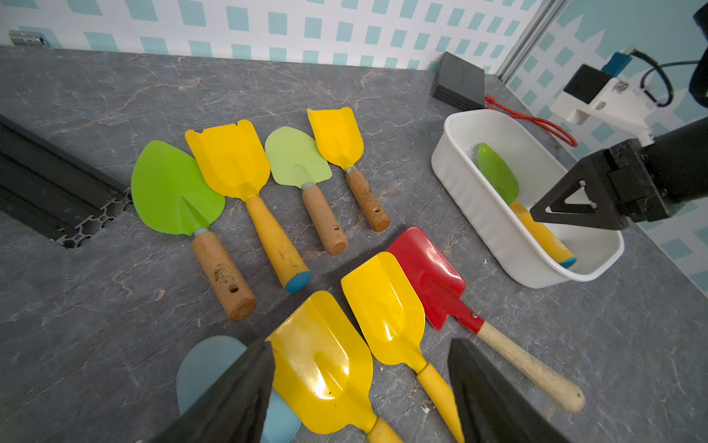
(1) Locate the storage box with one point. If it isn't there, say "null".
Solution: (x=493, y=233)
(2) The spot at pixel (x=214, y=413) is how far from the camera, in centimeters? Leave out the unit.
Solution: 6.1
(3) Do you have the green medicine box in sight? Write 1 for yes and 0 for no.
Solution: 0
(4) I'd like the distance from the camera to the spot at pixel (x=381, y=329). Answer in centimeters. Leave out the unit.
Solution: 23.2
